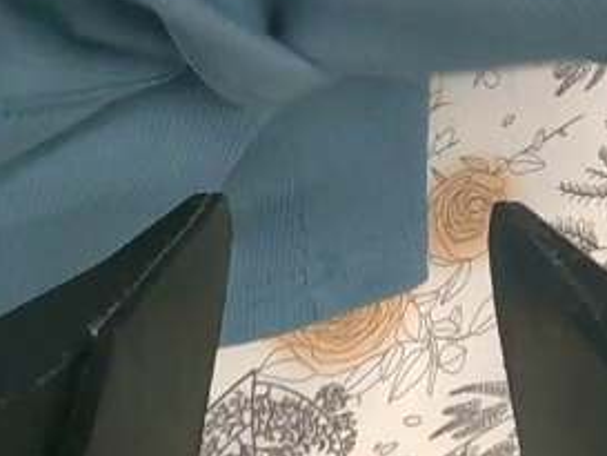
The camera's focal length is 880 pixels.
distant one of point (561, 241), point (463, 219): Point (463, 219)
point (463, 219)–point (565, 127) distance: 1.6 in
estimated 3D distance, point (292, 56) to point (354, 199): 3.1 in
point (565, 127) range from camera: 9.6 in
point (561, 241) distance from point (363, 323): 4.7 in
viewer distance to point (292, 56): 5.4 in
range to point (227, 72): 5.6 in
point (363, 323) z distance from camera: 9.3 in
